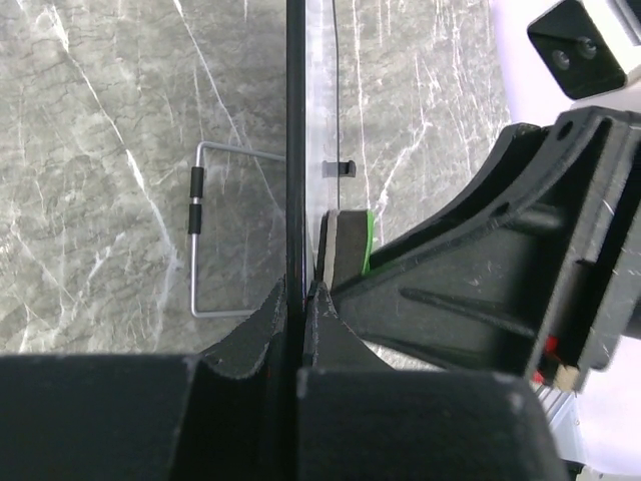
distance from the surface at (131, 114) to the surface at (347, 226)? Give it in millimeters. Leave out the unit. 245
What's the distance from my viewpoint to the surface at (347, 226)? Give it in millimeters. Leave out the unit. 154
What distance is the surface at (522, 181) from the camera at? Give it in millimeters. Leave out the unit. 139
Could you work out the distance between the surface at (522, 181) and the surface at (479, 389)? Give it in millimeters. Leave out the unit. 127
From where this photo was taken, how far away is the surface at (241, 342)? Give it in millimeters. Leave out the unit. 86
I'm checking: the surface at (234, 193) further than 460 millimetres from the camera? nope
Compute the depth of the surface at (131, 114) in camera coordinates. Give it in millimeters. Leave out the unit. 312
